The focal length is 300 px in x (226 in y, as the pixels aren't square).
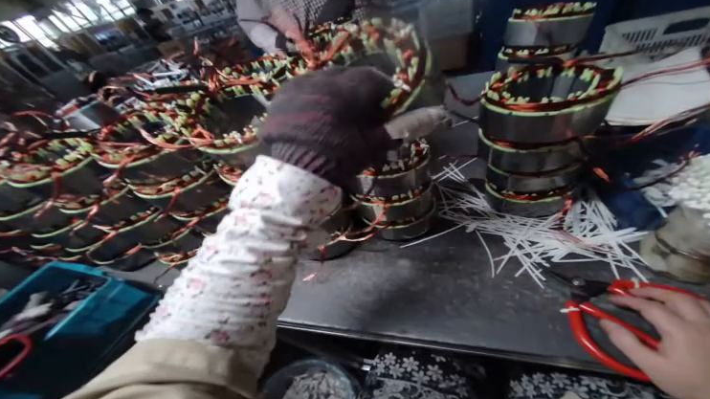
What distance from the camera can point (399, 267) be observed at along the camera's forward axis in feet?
1.35

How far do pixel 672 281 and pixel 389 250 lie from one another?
12.78 inches

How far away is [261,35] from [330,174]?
1007mm

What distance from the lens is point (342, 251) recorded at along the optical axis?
45.6cm

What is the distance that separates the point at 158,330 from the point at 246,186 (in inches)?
5.95

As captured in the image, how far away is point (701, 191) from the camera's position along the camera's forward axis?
248 millimetres

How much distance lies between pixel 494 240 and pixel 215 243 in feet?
1.16

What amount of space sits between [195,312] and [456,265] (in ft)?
1.03

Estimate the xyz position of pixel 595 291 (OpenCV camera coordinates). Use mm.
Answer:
(270, 137, 314)

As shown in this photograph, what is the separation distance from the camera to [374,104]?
20.8 centimetres

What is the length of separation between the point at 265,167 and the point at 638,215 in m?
0.43

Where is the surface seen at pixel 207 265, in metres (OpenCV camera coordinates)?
(-0.105, 0.063, 0.208)

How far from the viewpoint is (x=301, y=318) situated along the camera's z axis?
1.260 feet

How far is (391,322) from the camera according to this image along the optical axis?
0.34 m

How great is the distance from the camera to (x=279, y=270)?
221mm

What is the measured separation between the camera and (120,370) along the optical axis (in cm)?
17.1

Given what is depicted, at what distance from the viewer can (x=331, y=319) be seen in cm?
37.0

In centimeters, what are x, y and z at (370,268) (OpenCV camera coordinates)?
(2.2, 13.7, 42.4)
